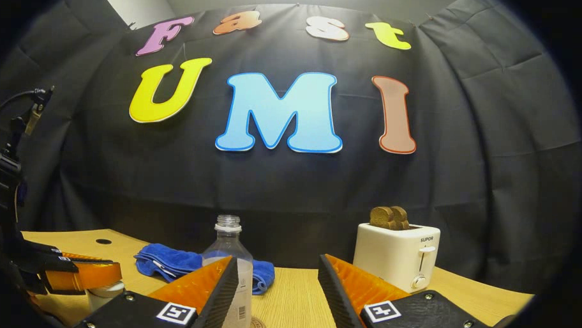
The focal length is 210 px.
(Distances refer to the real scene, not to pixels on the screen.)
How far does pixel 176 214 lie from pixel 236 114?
39.8 centimetres

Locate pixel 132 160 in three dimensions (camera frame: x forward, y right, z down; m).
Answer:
(0.576, -0.572, -0.023)

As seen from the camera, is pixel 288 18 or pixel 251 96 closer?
pixel 251 96

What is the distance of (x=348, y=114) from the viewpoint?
0.587 m

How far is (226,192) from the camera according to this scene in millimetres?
543

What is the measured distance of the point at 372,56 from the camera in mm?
659

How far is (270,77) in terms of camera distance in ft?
2.068

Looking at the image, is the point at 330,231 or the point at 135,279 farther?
the point at 330,231

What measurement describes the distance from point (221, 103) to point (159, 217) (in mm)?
466

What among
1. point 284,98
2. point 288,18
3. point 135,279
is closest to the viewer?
point 135,279

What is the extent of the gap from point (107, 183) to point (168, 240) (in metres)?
0.394

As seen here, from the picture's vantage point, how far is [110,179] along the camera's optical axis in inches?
22.21

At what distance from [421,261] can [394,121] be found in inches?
18.59

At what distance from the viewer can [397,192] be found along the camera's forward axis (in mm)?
531

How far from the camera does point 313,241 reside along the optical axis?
1.664 feet

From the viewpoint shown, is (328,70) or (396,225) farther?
(328,70)

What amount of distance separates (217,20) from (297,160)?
0.956 meters

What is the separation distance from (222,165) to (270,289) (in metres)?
0.393

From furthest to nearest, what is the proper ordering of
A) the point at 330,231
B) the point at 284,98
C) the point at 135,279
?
the point at 284,98, the point at 330,231, the point at 135,279

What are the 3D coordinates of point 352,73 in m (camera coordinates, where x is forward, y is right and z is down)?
(0.630, 0.220, -0.357)

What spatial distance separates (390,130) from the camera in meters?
0.575

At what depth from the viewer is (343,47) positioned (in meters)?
0.671

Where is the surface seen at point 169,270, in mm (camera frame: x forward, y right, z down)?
(328, -261, 263)
